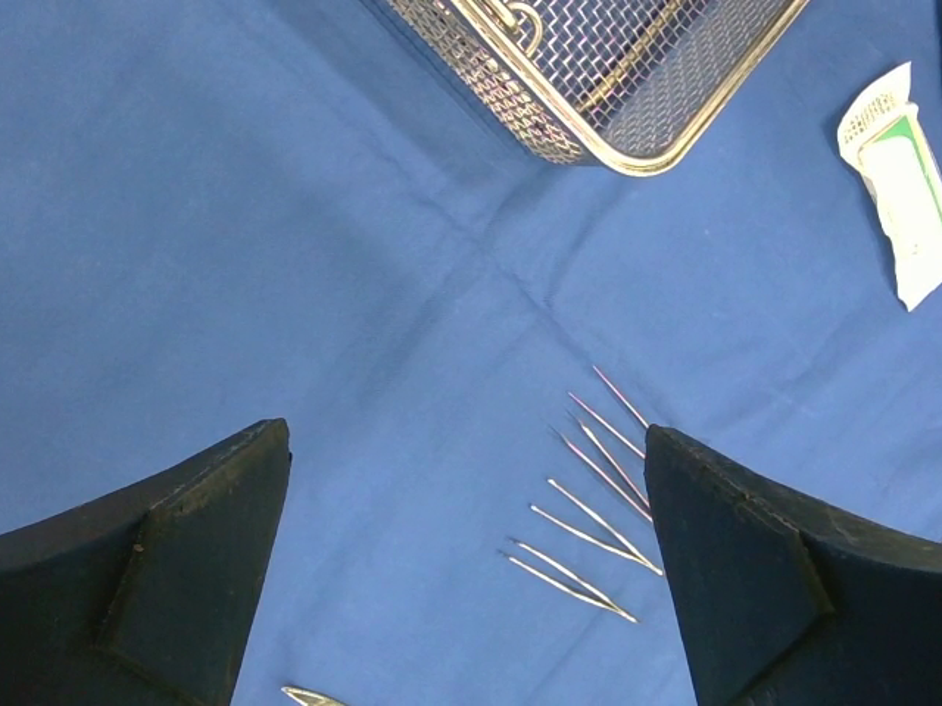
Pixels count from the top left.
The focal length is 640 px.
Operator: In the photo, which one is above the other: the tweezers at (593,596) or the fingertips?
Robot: the fingertips
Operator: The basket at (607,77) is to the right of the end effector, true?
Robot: yes
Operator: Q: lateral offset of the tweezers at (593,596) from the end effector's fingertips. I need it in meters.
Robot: 0.067 meters to the right
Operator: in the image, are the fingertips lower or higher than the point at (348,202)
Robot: lower
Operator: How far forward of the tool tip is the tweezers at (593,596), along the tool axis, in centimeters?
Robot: 4.0 centimeters
